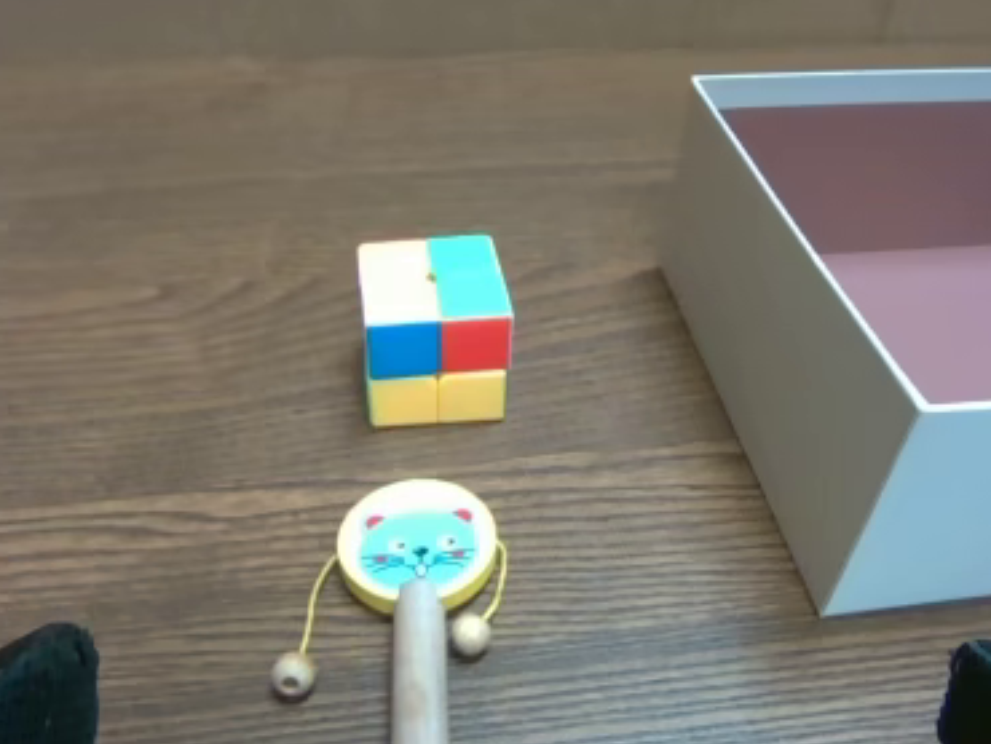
Input: In the picture, do the jaws of the gripper sit to the left or to the right of the cube at x=435, y=295?
Output: right
Input: gripper needs to avoid the yellow cat-face rattle — move left or right?
Output: right
Input: The yellow cat-face rattle won't move. To reach it, does the cube at x=435, y=295 go up or down in the image?
Output: down
Input: Is 30 cm of forward travel enough to carry the fingertips beyond the point where they line up with the yellow cat-face rattle?
Output: yes
